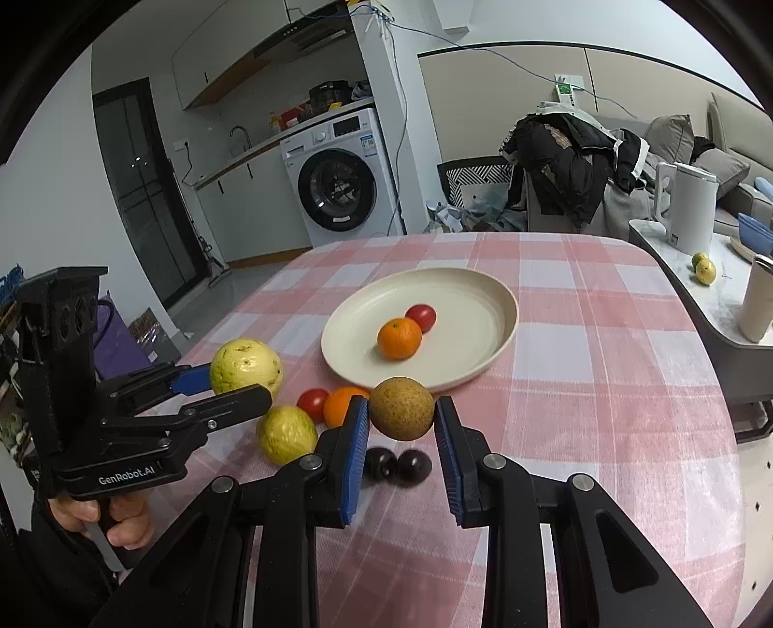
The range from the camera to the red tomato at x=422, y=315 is 29.4 centimetres.
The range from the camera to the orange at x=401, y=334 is 26.6 centimetres.
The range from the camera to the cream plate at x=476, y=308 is 32.1 centimetres.
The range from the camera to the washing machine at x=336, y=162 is 153.2 centimetres.
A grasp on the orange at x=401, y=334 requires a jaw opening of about 4.0 centimetres.
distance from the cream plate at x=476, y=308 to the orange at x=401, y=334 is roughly 10.4 centimetres
